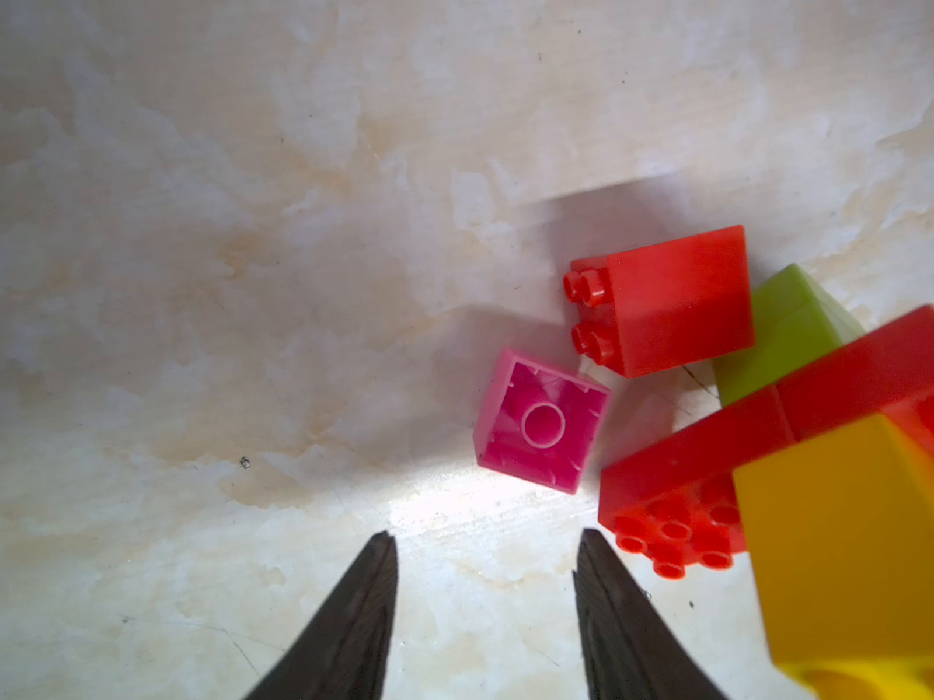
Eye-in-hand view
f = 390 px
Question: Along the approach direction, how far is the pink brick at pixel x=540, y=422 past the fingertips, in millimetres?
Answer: About 31 millimetres.

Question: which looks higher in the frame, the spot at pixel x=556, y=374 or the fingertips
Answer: The spot at pixel x=556, y=374.

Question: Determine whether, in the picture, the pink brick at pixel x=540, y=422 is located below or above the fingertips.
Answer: Above.

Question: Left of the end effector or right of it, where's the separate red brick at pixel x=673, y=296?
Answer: Right.

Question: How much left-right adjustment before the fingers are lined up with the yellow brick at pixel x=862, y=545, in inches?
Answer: 3 inches right.

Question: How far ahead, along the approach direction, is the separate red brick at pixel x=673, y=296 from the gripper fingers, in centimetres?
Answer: About 4 centimetres.

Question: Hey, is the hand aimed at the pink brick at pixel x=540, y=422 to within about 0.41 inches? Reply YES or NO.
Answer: NO.

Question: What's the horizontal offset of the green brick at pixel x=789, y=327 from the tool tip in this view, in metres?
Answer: 0.09 metres right.

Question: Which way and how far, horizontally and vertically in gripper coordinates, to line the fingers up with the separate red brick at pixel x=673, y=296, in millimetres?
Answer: 52 millimetres right, 49 millimetres up.

